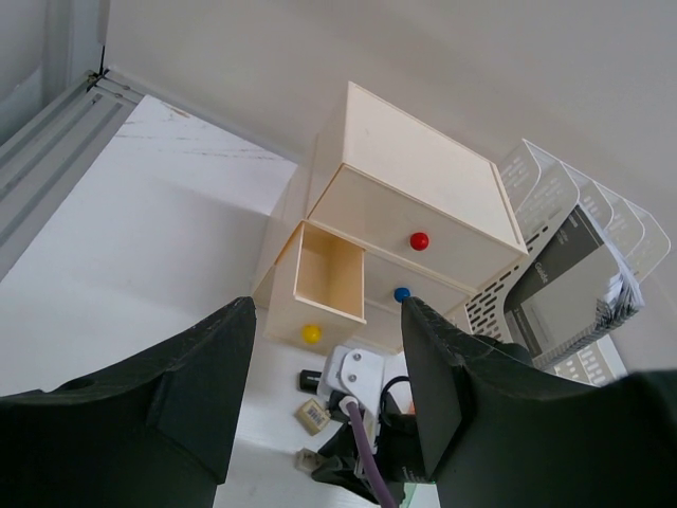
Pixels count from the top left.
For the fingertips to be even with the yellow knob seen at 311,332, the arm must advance 0.11 metres.
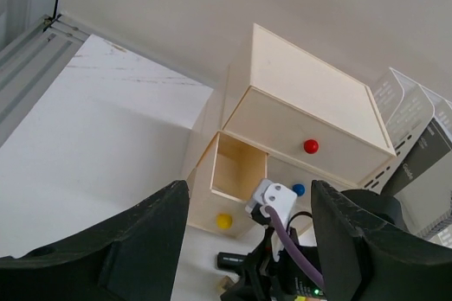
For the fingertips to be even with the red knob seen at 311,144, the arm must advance 0.20 metres.
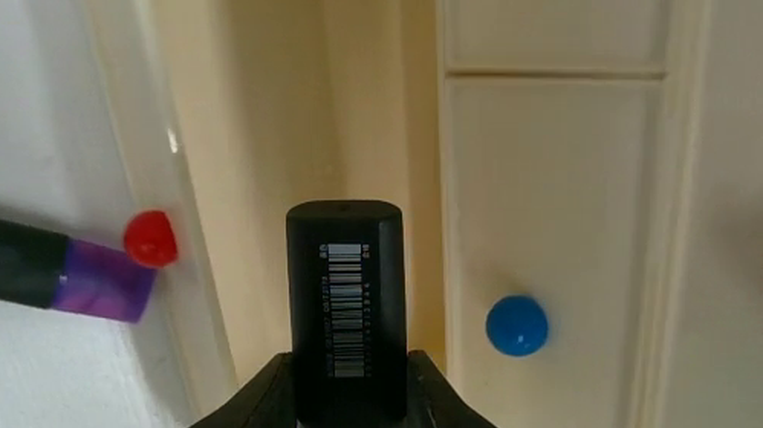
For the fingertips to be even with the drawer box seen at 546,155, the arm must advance 0.05 metres.
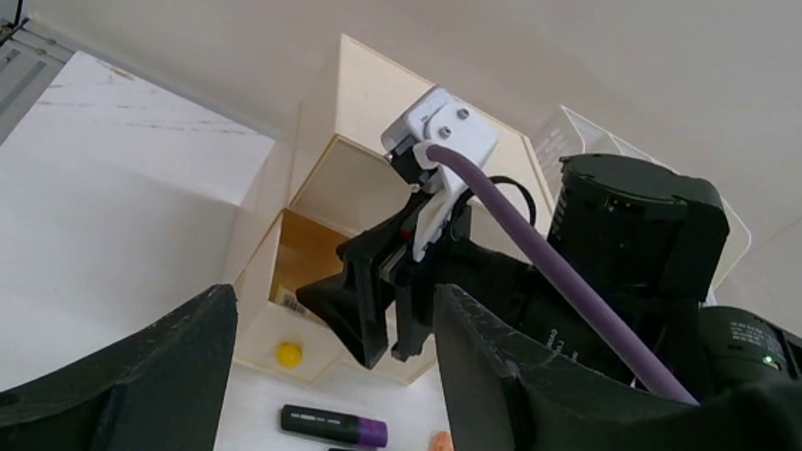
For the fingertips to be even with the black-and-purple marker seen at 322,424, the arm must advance 0.10 metres.
